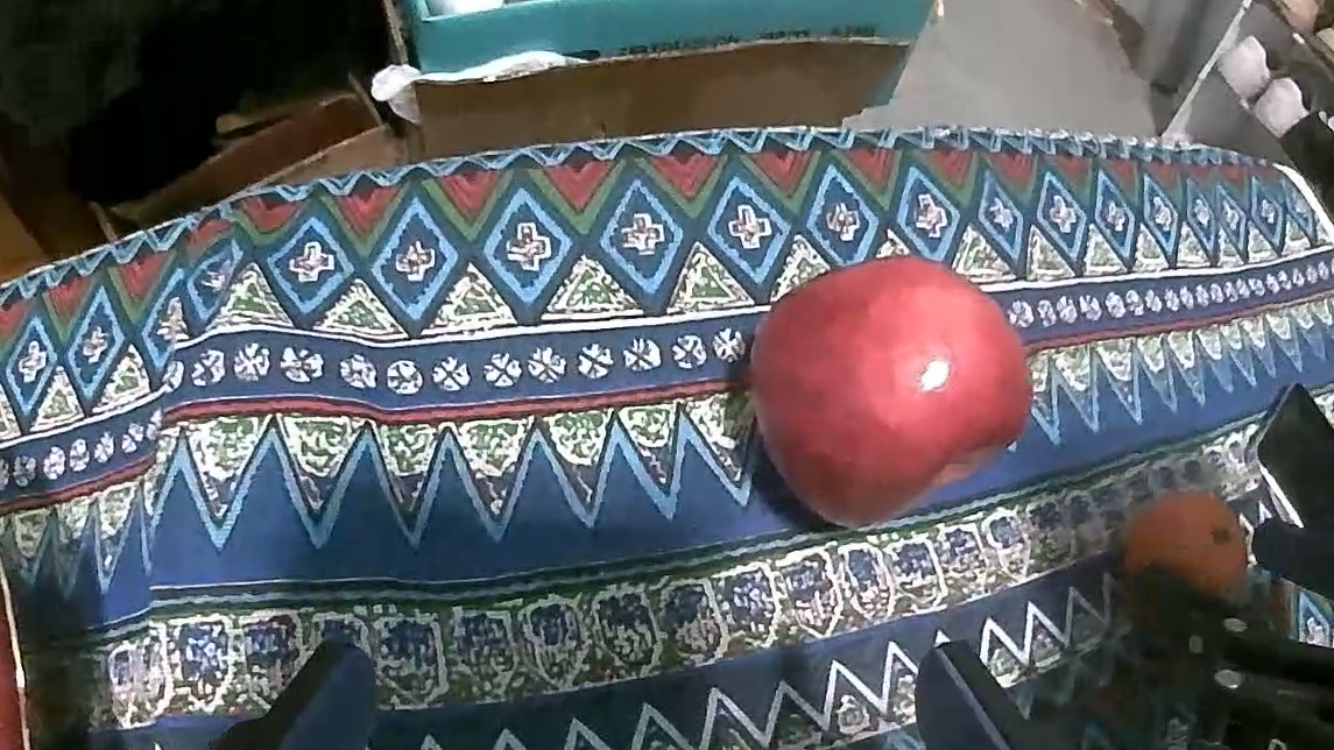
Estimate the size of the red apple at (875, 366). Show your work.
Real size ≈ 5.8 cm
Endpoints: (821, 275), (945, 483)
Size in the image = sqrt((945 - 821)^2 + (483 - 275)^2) = 242 px
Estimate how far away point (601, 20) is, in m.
0.343
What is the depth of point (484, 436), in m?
0.195
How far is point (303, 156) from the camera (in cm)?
54.3
